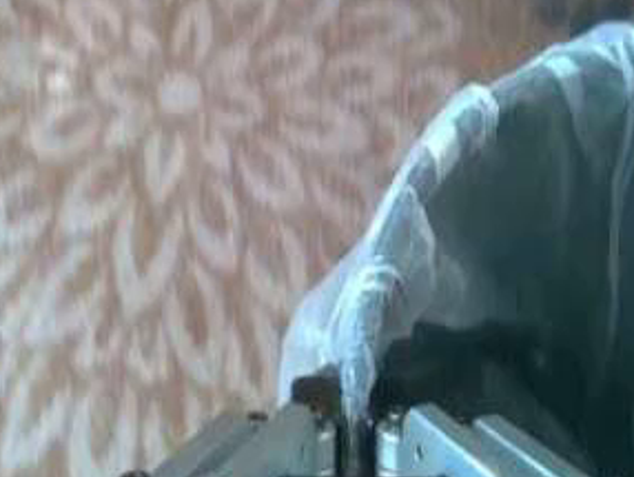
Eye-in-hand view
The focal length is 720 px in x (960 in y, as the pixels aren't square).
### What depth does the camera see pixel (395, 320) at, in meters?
Approx. 0.213m.

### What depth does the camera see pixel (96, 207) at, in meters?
Approx. 0.545m.

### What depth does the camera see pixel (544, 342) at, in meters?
Approx. 0.260m.

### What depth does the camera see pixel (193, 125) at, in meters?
Approx. 0.576m.

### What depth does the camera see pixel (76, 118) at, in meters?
Approx. 0.568m.

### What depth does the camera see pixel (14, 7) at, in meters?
Approx. 0.599m.

